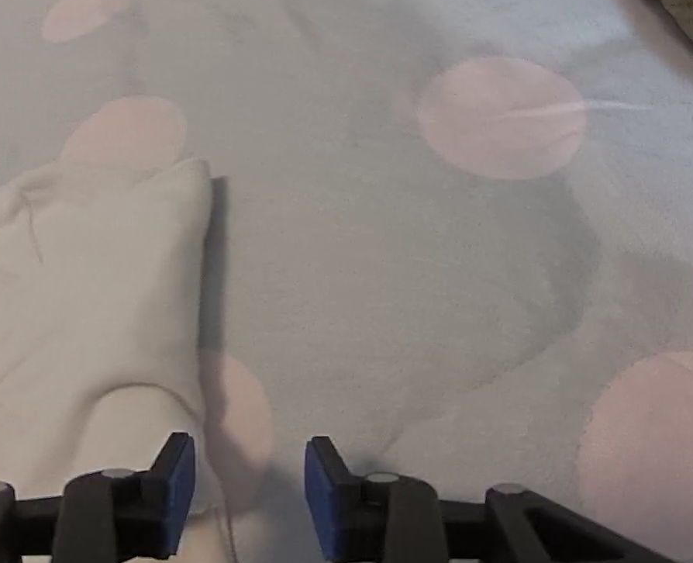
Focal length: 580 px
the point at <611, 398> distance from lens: 0.181 m
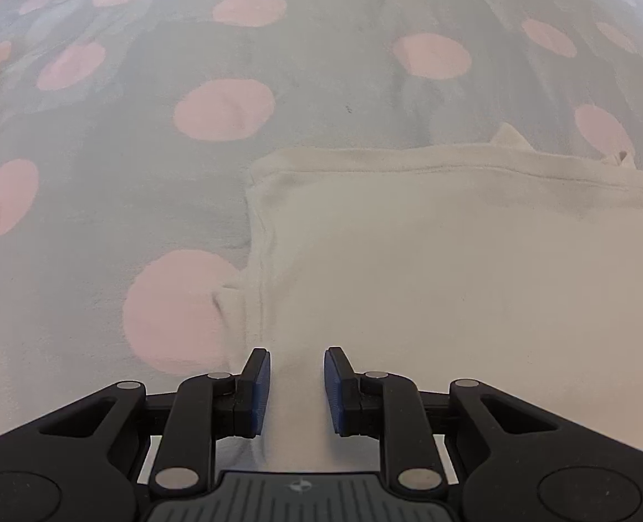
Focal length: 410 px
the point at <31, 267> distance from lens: 0.219 m
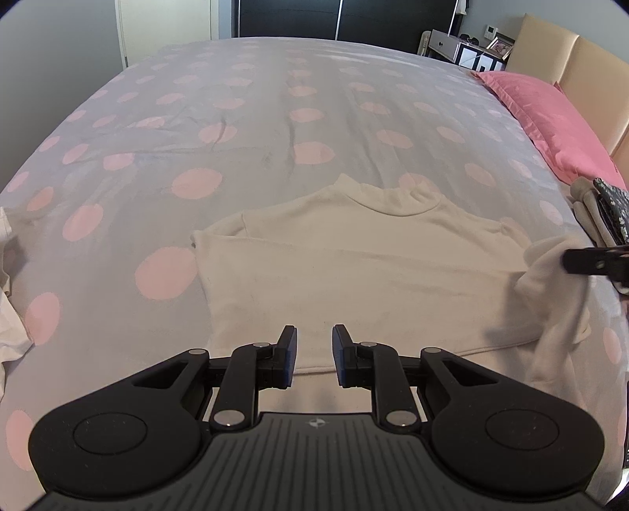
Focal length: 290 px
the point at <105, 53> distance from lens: 1.275 m
